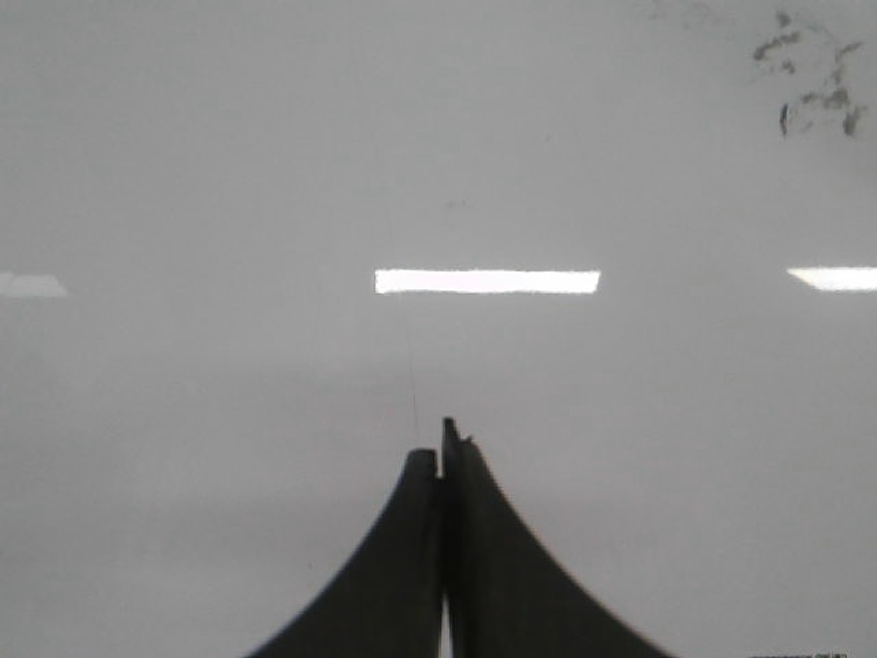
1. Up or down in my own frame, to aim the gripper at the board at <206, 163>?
up
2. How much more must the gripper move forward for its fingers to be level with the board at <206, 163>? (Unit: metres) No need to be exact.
~0.23 metres
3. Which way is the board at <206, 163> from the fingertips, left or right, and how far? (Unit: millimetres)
left 113 millimetres
